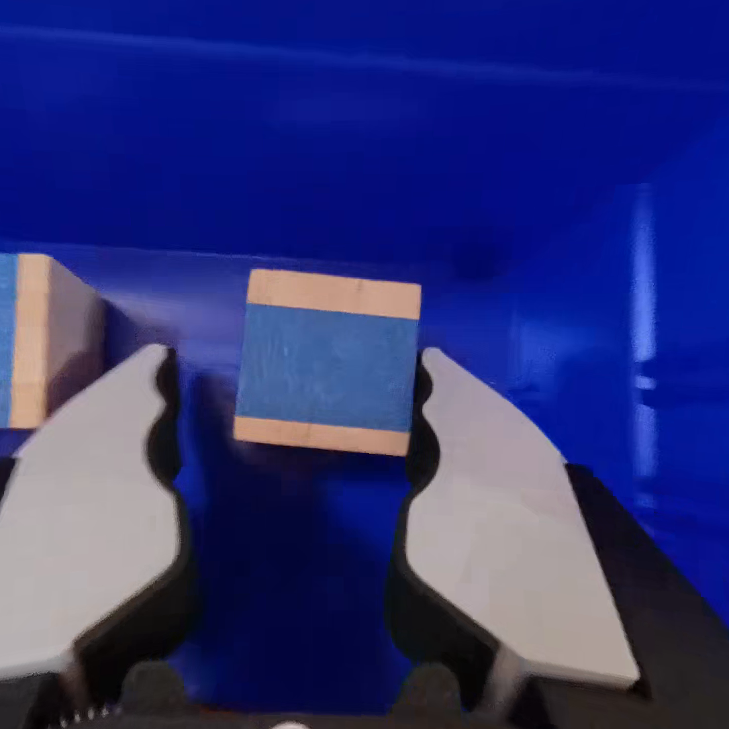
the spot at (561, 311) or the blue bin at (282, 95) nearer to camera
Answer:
The blue bin at (282, 95)
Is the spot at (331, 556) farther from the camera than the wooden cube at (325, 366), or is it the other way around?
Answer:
The spot at (331, 556)
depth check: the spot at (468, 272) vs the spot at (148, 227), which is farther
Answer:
The spot at (468, 272)
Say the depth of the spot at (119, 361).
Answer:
148 mm
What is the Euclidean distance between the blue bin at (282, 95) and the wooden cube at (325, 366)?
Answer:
53 mm
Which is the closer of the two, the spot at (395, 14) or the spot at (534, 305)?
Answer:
The spot at (395, 14)
